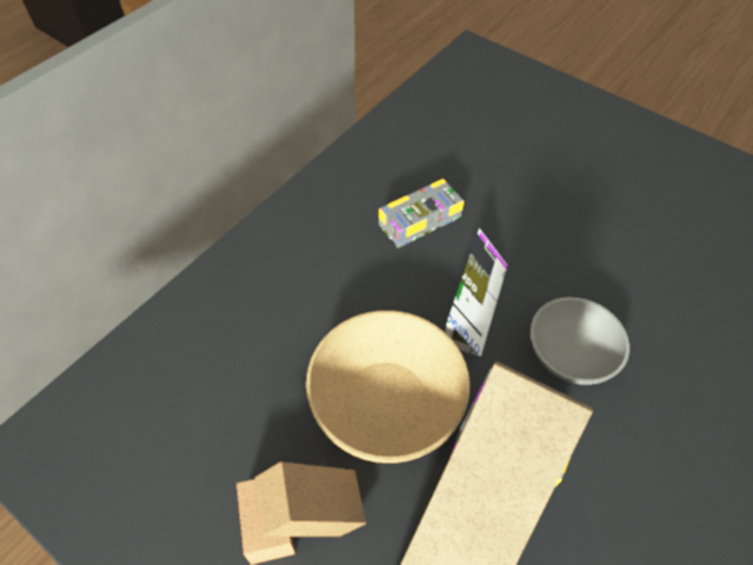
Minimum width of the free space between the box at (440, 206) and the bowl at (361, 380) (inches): 4.6
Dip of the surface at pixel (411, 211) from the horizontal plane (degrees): 0
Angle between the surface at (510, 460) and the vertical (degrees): 49
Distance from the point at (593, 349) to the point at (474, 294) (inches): 5.3
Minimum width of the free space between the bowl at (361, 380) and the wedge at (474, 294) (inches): 0.5
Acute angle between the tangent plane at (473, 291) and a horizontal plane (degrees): 49
